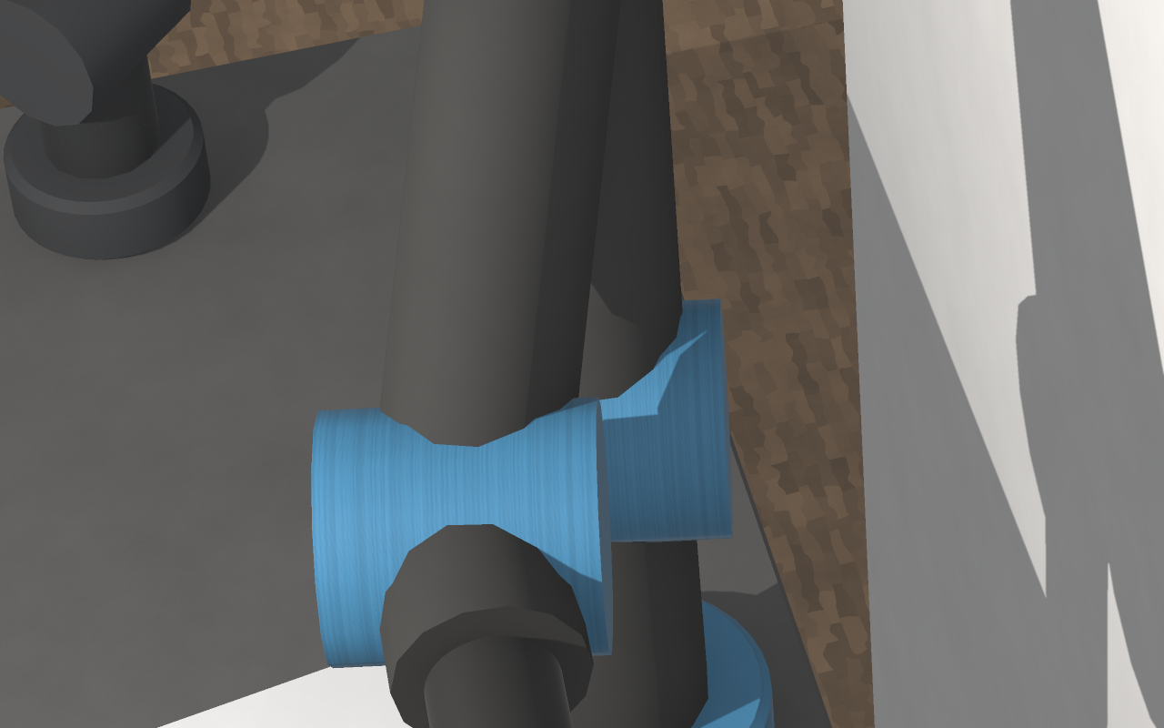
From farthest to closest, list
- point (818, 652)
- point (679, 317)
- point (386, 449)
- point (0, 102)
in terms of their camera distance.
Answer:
point (0, 102)
point (818, 652)
point (679, 317)
point (386, 449)

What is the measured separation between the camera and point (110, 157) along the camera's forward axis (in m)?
2.293

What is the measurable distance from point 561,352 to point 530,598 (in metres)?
0.096

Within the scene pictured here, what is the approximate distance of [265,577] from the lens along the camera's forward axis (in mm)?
2172

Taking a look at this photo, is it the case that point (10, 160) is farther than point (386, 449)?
Yes

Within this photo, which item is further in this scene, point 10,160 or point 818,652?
point 818,652

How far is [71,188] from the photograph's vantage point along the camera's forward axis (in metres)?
2.297

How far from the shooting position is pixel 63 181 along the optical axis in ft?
7.549

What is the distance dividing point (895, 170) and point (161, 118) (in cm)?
34.8

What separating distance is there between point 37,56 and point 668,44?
122.7cm

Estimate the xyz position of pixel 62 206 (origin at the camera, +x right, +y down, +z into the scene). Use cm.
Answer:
(-22.7, -6.9, 229.3)

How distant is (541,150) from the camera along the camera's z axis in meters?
1.796

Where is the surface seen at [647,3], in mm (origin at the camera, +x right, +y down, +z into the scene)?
(23, -128, 1862)

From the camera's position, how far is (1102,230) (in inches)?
79.07

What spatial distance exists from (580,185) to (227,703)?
1.315 ft

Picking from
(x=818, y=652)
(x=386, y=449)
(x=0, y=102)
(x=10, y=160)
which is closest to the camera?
(x=386, y=449)

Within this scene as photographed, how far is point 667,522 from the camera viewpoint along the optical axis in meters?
1.937

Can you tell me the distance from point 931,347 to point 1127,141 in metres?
0.501

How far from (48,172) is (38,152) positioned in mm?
14

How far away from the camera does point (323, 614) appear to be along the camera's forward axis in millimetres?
1783

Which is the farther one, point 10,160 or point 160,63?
point 160,63

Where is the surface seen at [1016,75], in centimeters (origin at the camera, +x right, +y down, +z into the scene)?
(17.5, -11.6, 211.0)

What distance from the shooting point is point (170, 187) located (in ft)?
7.540
